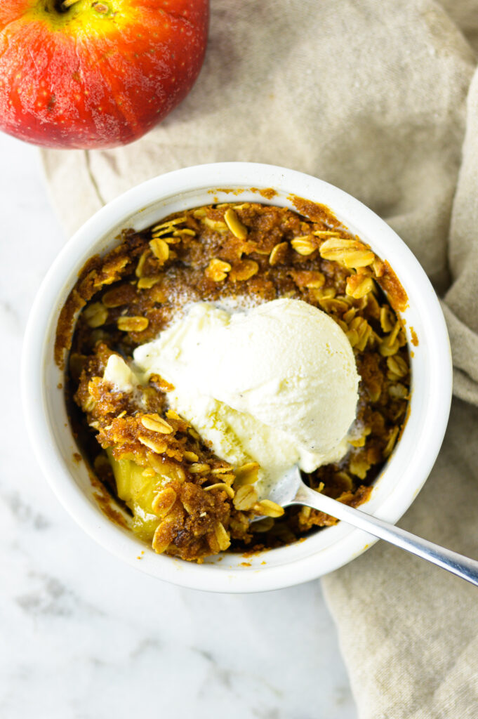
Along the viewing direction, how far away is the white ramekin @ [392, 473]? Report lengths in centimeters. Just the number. 23.7
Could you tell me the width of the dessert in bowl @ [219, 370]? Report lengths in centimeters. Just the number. 10.3
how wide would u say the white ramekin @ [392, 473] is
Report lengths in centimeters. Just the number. 10.0
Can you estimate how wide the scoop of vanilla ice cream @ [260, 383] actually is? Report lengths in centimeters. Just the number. 5.3
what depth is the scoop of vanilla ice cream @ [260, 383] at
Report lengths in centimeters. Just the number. 23.0
